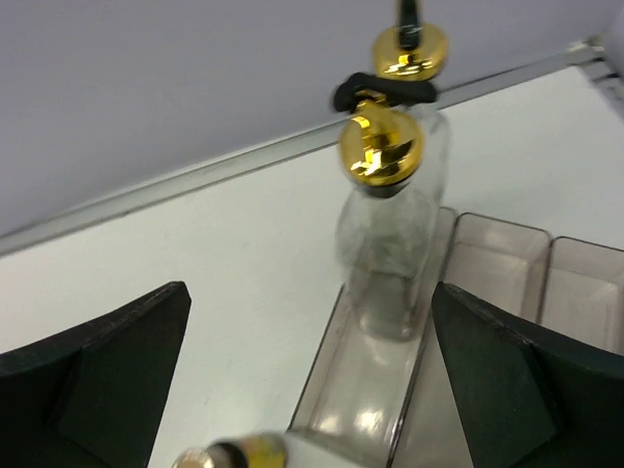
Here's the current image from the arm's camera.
camera-to-spot at pixel <60, 203> distance ... 51cm
distant one of the spot at pixel <518, 449>, the spot at pixel <496, 127> ... The spot at pixel <496, 127>
greater camera distance (the spot at pixel <576, 382>, the spot at pixel <331, 304>) ... The spot at pixel <331, 304>
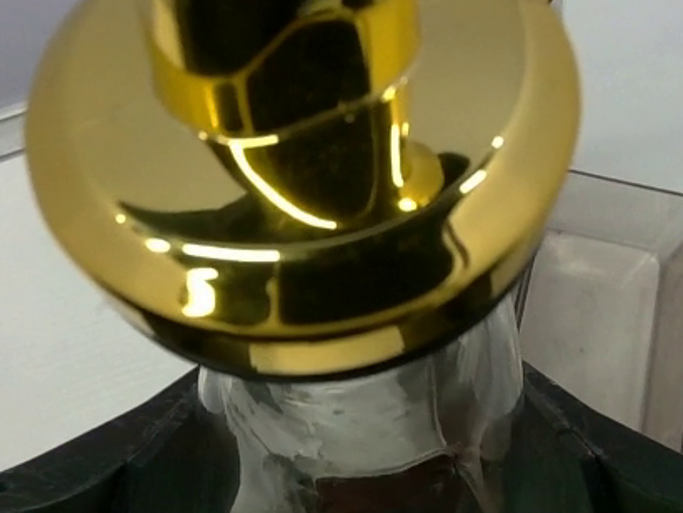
camera-to-spot at pixel <627, 505> distance ... 7cm
distant one of the spot at pixel <225, 450>, the spot at pixel <94, 422> ... The spot at pixel <94, 422>
greater camera distance (the spot at pixel <492, 378>, the spot at pixel <335, 197>) ... The spot at pixel <492, 378>
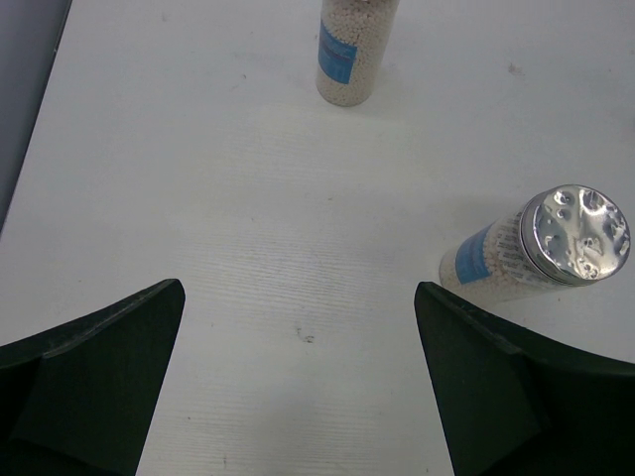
camera-to-spot at pixel <300, 290> distance ... 34cm
distant one of the spot at pixel <536, 136>, the spot at pixel <470, 309> ... The spot at pixel <536, 136>
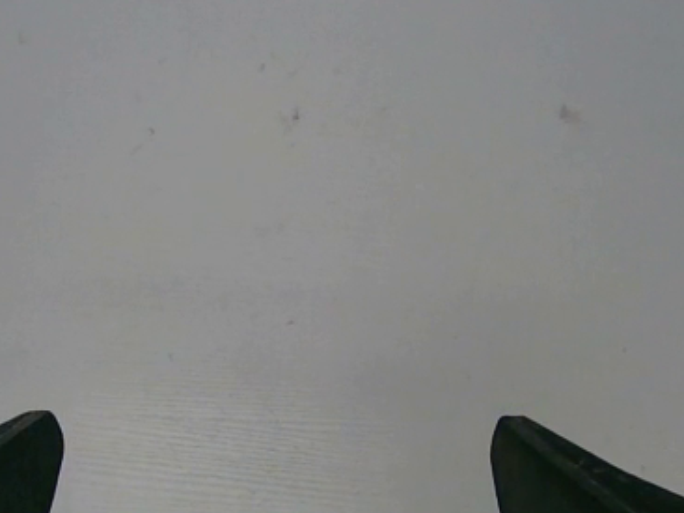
camera-to-spot at pixel <438, 17> distance ... 55cm
distant one of the spot at pixel <545, 463>, the spot at pixel <148, 465> ... The spot at pixel <148, 465>
